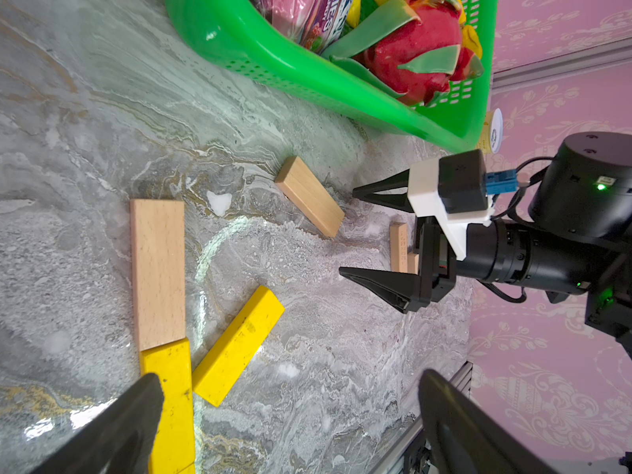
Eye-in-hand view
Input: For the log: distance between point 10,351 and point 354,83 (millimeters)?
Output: 228 millimeters
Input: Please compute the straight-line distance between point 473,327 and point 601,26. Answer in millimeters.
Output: 677 millimeters
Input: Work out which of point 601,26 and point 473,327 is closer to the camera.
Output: Point 601,26
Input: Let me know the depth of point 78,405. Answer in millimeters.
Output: 148 millimeters
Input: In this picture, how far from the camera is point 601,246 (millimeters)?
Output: 223 millimeters
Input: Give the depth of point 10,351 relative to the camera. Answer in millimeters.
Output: 124 millimeters
